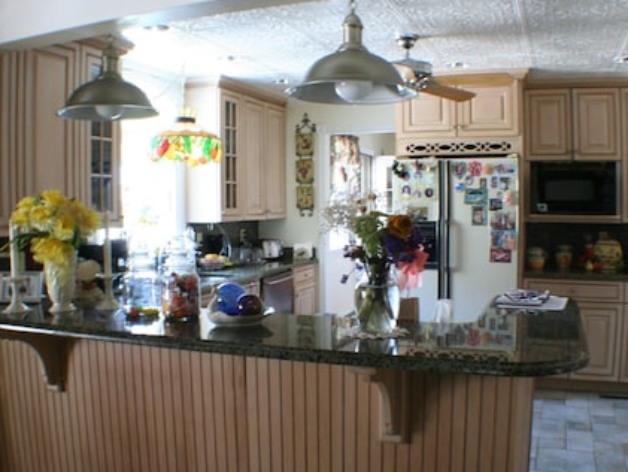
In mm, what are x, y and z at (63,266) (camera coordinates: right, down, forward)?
(-865, 106, 2067)

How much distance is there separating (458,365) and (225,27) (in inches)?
97.6

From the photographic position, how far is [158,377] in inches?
76.5

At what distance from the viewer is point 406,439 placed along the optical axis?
5.31 ft

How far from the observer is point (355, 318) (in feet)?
5.93

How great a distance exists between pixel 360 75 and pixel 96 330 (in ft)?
3.60

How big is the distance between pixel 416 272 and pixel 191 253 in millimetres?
762

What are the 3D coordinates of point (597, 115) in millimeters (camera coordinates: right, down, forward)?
(2132, -903, 4334)

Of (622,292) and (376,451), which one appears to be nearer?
(376,451)

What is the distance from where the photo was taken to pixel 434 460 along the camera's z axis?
5.27ft

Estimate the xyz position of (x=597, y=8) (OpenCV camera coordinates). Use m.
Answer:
(1.39, -1.12, 2.83)

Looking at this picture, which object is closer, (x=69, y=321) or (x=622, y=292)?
(x=69, y=321)

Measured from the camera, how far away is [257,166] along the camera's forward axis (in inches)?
194

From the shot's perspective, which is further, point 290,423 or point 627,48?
point 627,48

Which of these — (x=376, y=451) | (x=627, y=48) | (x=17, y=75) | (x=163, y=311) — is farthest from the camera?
(x=627, y=48)

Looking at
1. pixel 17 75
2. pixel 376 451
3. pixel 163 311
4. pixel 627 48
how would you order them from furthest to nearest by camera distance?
1. pixel 627 48
2. pixel 17 75
3. pixel 163 311
4. pixel 376 451

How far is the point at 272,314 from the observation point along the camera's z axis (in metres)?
1.99

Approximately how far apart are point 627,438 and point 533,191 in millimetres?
1903

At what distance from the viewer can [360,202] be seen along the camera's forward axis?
185 centimetres

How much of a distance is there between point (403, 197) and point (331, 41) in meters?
1.37

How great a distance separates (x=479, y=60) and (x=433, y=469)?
312cm

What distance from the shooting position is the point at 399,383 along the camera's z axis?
1.56m

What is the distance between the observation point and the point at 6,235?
2524mm
